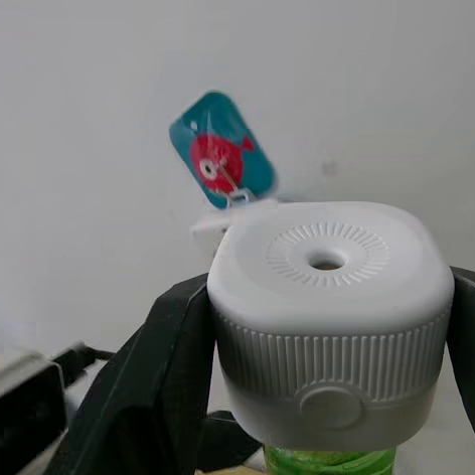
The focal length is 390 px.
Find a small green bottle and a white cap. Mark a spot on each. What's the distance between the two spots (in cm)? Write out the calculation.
Small green bottle: pixel (288, 467), depth ≈ 9.1 cm
White cap: pixel (330, 294), depth ≈ 7.8 cm
Offset in the image plane ≈ 4.3 cm
Depth offset = 9.1 - 7.8 = 1.3 cm
Distance = √(offset in the image plane² + depth offset²) = √(4.3² + 1.3²) = 4.5 cm
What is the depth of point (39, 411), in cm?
15.2
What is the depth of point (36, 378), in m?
0.149
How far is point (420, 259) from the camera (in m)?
0.090
